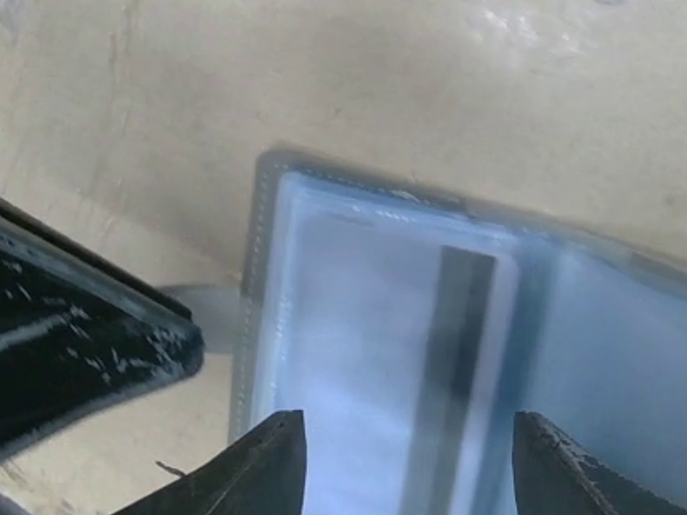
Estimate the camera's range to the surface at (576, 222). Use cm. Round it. That's 16 centimeters.
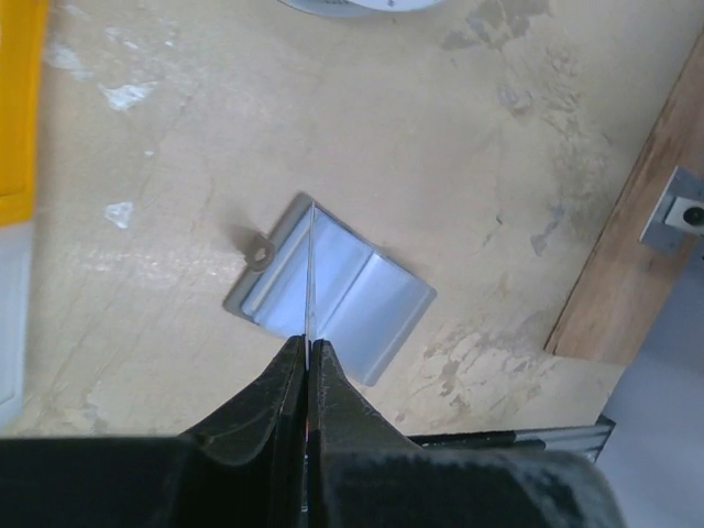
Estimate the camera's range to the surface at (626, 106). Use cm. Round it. That's 51 centimeters.
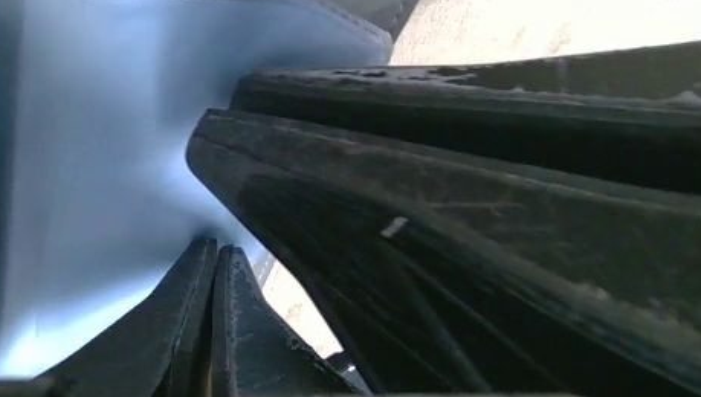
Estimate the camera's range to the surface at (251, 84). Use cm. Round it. That's 11 centimeters.
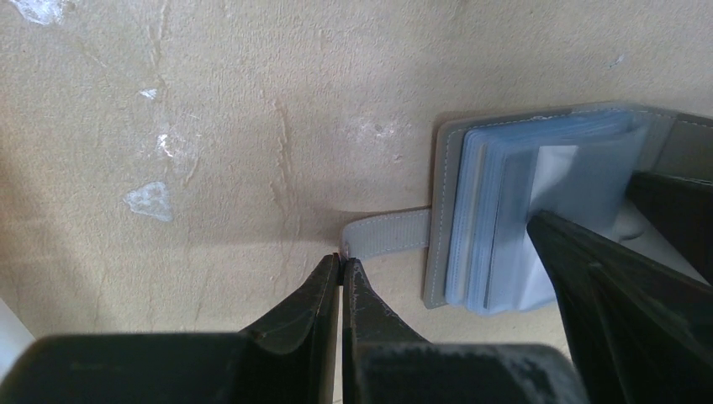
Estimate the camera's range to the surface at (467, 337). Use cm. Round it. That's 22 centimeters.
